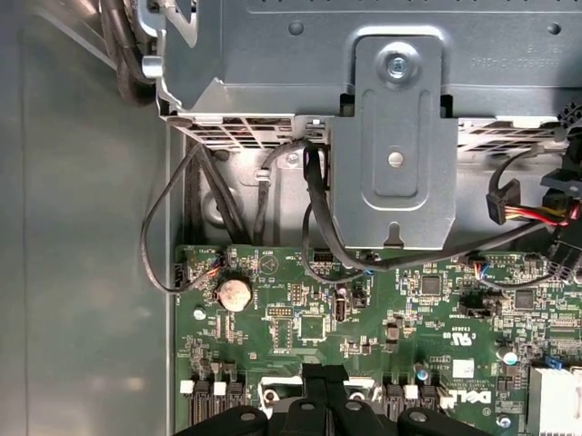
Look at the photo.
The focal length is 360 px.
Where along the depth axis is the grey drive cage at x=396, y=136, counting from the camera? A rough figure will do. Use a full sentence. The distance from the camera to the grey drive cage at x=396, y=136 is 6 inches.
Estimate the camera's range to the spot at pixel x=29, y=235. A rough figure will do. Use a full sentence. The scene depth at the spot at pixel x=29, y=235 is 4 inches.
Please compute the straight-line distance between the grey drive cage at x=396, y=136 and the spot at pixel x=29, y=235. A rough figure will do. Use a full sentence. The vector from the grey drive cage at x=396, y=136 to the spot at pixel x=29, y=235 has a length of 5 inches.
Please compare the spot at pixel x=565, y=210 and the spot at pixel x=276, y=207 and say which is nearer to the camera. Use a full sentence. Of the spot at pixel x=565, y=210 and the spot at pixel x=276, y=207, the camera is closer to the spot at pixel x=565, y=210.
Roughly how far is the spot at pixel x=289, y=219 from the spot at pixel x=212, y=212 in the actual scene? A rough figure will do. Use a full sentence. A string stretched from the spot at pixel x=289, y=219 to the spot at pixel x=212, y=212 would measure 2 inches.
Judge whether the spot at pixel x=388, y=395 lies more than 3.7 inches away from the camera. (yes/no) Yes.
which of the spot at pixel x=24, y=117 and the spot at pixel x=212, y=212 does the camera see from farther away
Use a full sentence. From the camera's viewpoint, the farther of the spot at pixel x=24, y=117 and the spot at pixel x=212, y=212 is the spot at pixel x=212, y=212.
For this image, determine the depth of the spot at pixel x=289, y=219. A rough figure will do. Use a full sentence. The estimated depth of the spot at pixel x=289, y=219 from the camera is 10 inches.
